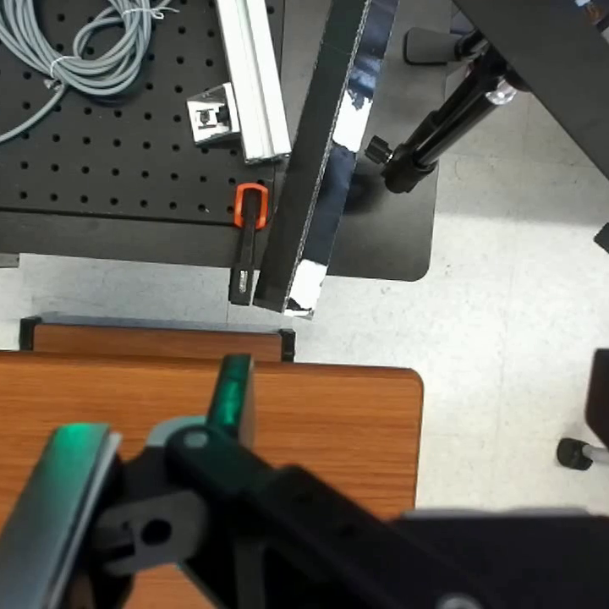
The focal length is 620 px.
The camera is 53.6 centimeters above the table.
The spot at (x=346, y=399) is 0.0 centimeters above the table.
